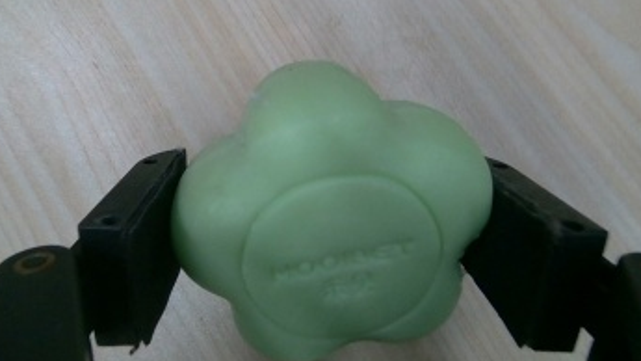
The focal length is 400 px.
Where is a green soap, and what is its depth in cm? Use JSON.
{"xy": [335, 200], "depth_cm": 6.5}
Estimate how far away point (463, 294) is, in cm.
11.7
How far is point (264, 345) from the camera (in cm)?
7.2
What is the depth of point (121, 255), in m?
0.064
